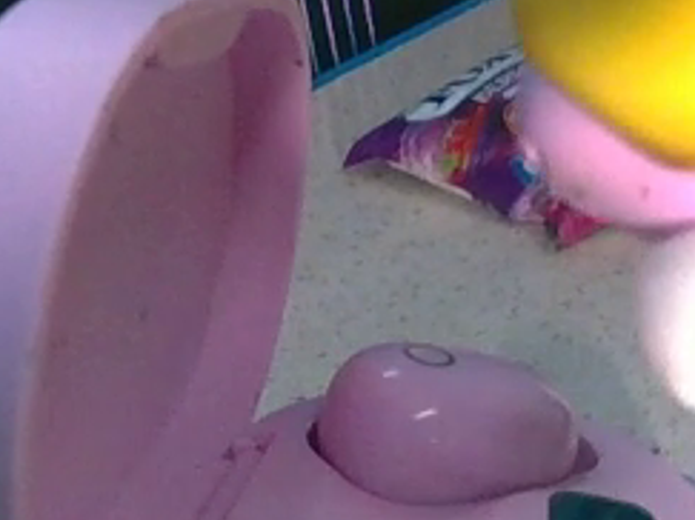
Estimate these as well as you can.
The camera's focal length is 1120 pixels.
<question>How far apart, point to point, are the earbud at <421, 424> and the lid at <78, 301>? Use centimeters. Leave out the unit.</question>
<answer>2.7</answer>
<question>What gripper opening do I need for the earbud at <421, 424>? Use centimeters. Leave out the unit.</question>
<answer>1.2</answer>
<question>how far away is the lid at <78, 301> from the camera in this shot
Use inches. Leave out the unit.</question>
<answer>2.6</answer>
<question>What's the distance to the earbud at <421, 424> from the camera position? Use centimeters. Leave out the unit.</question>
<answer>8.3</answer>
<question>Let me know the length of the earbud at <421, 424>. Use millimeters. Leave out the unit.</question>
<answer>20</answer>
